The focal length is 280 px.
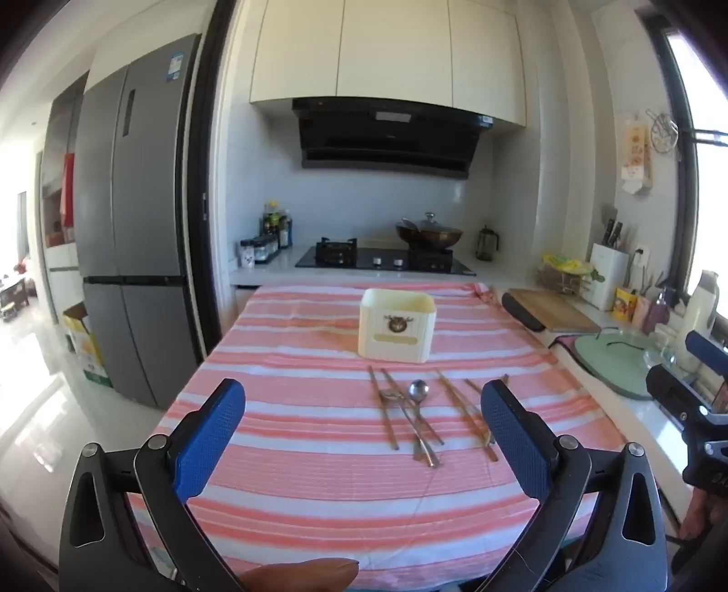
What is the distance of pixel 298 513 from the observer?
26.5 centimetres

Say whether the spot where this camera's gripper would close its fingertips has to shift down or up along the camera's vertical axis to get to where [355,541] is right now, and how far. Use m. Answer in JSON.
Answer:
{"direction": "down", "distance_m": 0.240}

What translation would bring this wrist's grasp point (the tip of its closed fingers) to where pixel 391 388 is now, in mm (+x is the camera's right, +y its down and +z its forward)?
(57, 133, 390)

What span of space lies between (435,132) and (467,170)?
28.1cm

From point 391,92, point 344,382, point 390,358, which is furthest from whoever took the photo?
point 391,92

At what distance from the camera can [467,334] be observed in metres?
0.73

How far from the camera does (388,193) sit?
1439 mm

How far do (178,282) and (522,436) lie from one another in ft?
3.85

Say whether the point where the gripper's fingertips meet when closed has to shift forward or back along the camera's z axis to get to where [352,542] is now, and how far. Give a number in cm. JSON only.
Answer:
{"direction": "forward", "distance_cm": 10.3}

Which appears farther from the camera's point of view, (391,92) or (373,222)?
(373,222)

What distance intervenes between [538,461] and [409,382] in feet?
1.62

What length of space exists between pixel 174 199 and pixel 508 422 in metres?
1.13

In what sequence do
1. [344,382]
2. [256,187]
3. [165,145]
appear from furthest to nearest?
[256,187] > [165,145] > [344,382]

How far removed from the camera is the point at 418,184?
1.42 meters

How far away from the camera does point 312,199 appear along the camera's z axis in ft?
4.74

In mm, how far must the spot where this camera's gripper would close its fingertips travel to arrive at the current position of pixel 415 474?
300

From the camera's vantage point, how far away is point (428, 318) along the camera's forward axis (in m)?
0.56

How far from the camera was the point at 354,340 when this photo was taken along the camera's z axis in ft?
2.26

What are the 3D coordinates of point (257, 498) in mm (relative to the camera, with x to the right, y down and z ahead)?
(-133, 252, 277)

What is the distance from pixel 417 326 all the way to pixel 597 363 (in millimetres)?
438

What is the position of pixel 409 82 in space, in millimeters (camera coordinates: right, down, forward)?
(203, -918, 903)

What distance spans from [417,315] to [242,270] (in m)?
0.76

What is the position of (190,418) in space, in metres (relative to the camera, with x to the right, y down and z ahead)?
(-0.057, 0.039, 0.076)

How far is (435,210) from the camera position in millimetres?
1471

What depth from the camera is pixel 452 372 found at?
0.57 metres

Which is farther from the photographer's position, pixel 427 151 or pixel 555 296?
pixel 427 151

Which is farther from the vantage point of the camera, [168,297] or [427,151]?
[427,151]
